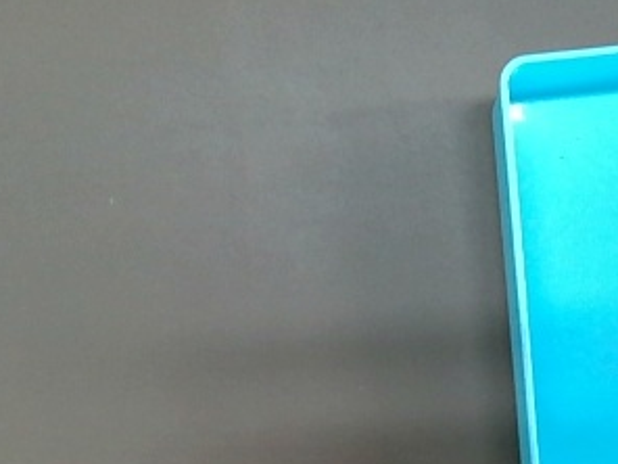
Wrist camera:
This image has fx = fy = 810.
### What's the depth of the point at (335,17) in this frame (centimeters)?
55.8 centimetres

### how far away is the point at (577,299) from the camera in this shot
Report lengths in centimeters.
54.6 centimetres

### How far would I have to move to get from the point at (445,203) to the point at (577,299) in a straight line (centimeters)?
11.2 centimetres

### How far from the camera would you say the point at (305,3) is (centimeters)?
56.0 centimetres

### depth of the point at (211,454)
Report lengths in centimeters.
56.8 centimetres

